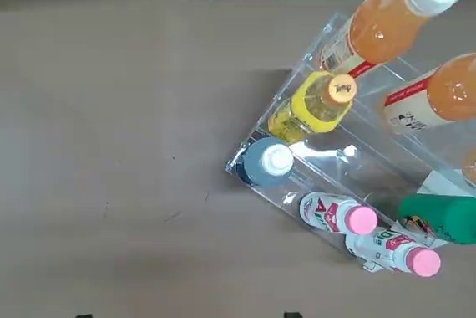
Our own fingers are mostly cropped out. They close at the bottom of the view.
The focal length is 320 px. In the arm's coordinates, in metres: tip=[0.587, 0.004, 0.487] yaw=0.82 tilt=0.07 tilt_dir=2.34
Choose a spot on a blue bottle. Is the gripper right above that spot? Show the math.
Blue bottle: at (265, 163)
Where the gripper would land: (205, 218)
Error right in the image ~ 0.080 m
Error up in the image ~ 0.091 m
Image right, in the arm's axes = (cos(yaw), sin(yaw)) = (cos(0.82), sin(0.82)) = (0.682, 0.731)
Image up, in the arm's axes = (-sin(yaw), cos(yaw)) = (-0.731, 0.682)
Move = error right * image right + error up * image up = 0.080 * (0.682, 0.731) + 0.091 * (-0.731, 0.682) = (-0.012, 0.121) m
Goal = tip + move = (0.587, 0.004) + (-0.012, 0.121) = (0.575, 0.125) m
Length of the move = sqrt((-0.012)**2 + 0.121**2) = 0.122 m
Lined up (within 0.02 m)? 0.122 >= 0.02, so no
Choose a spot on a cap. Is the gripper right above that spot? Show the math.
Cap: at (362, 217)
Where the gripper would land: (205, 218)
Error right in the image ~ 0.214 m
Error up in the image ~ 0.018 m
Image right, in the arm's axes = (cos(yaw), sin(yaw)) = (cos(0.82), sin(0.82)) = (0.682, 0.731)
Image up, in the arm's axes = (-sin(yaw), cos(yaw)) = (-0.731, 0.682)
Move = error right * image right + error up * image up = 0.214 * (0.682, 0.731) + 0.018 * (-0.731, 0.682) = (0.133, 0.169) m
Goal = tip + move = (0.587, 0.004) + (0.133, 0.169) = (0.720, 0.173) m
Length of the move = sqrt(0.133**2 + 0.169**2) = 0.215 m
Lined up (within 0.02 m)? 0.215 >= 0.02, so no
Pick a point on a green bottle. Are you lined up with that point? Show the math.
Green bottle: at (443, 217)
Where the gripper would land: (205, 218)
Error right in the image ~ 0.326 m
Error up in the image ~ 0.018 m
Image right, in the arm's axes = (cos(yaw), sin(yaw)) = (cos(0.82), sin(0.82)) = (0.682, 0.731)
Image up, in the arm's axes = (-sin(yaw), cos(yaw)) = (-0.731, 0.682)
Move = error right * image right + error up * image up = 0.326 * (0.682, 0.731) + 0.018 * (-0.731, 0.682) = (0.209, 0.251) m
Goal = tip + move = (0.587, 0.004) + (0.209, 0.251) = (0.796, 0.255) m
Length of the move = sqrt(0.209**2 + 0.251**2) = 0.327 m
Lined up (within 0.02 m)? 0.327 >= 0.02, so no
